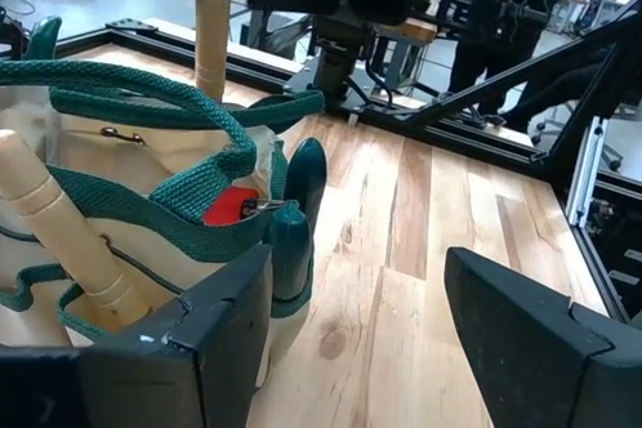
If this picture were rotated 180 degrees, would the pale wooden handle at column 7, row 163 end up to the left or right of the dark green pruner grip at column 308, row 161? Right.
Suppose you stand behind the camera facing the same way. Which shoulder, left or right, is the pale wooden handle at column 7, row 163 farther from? Right.
